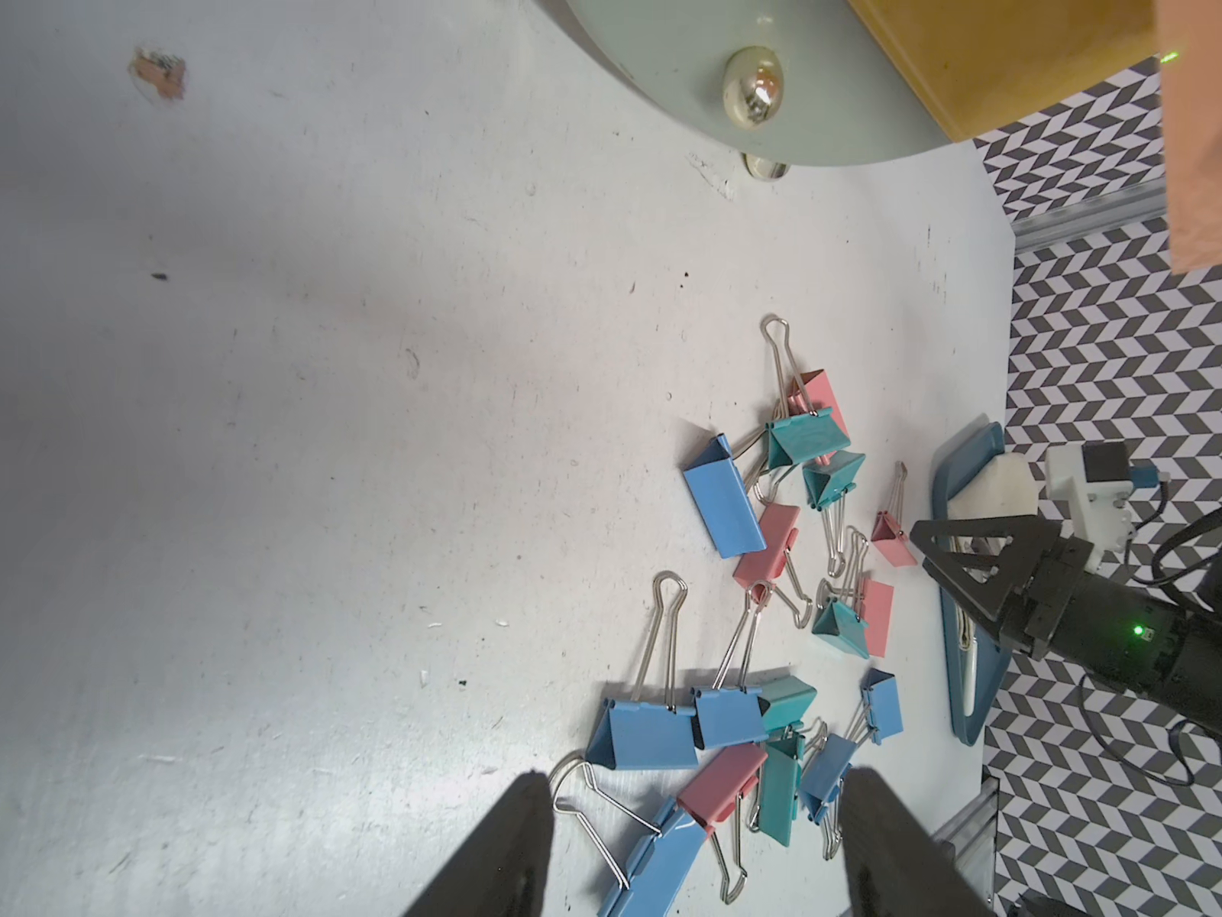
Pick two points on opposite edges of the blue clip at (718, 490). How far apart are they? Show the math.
Actual span ≈ 5.4 cm
Edge pixels: (703, 452), (743, 553)
Span in the image = √((743 − 703)² + (553 − 452)²) = 109 px
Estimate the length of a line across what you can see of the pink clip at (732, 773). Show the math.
Actual span ≈ 5.2 cm
Edge pixels: (693, 816), (759, 745)
Span in the image = √((759 − 693)² + (816 − 745)²) = 97 px
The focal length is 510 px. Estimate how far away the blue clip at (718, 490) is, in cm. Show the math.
Depth = focal length × actual span ÷ span in the image = 510 × 5.4 ÷ 109 = 25.3 cm
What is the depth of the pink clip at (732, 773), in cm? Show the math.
Depth = focal length × actual span ÷ span in the image = 510 × 5.2 ÷ 97 = 27.3 cm
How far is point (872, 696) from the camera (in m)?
0.40
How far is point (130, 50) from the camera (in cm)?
11.8
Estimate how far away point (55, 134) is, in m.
0.11
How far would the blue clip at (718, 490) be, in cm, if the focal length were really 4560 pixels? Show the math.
Depth = focal length × actual span ÷ span in the image = 4560 × 5.4 ÷ 109 = 225.9 cm
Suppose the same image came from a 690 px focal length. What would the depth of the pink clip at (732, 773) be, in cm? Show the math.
Depth = focal length × actual span ÷ span in the image = 690 × 5.2 ÷ 97 = 37.0 cm
